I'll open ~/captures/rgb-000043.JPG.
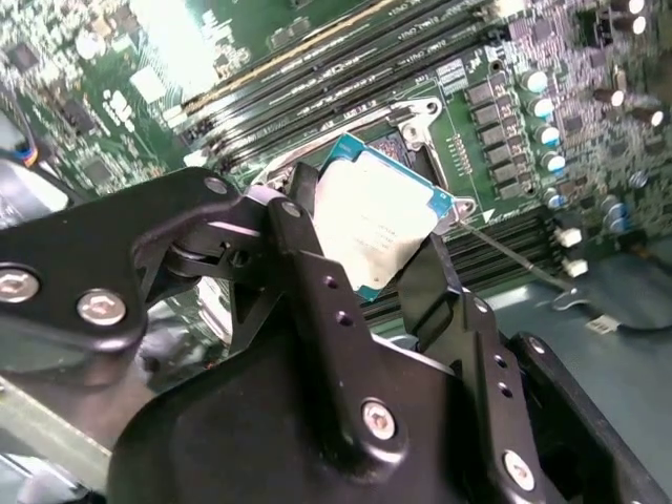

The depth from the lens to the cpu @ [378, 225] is 5.7 inches.
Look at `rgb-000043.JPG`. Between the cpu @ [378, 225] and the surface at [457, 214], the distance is 3.5 inches.
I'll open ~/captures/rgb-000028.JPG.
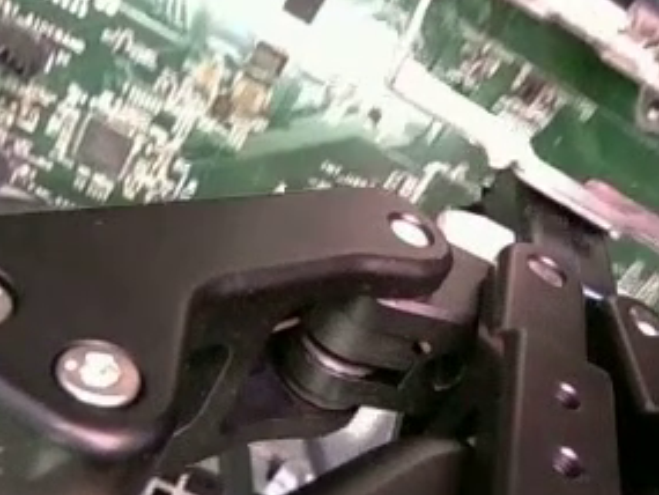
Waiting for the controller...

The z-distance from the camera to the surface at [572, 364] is 3.8 inches.
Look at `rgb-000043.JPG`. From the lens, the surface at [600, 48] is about 6.7 inches away.
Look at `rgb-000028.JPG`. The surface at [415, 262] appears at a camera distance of 4.4 inches.
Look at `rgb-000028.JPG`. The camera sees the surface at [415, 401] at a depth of 4.5 inches.
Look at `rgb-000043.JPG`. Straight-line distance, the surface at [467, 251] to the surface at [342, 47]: 4.9 inches.
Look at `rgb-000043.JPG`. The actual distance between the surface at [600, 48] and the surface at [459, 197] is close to 3.4 inches.
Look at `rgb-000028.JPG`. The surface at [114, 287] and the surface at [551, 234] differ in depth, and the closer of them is the surface at [114, 287].
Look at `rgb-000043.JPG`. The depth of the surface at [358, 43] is 7.1 inches.
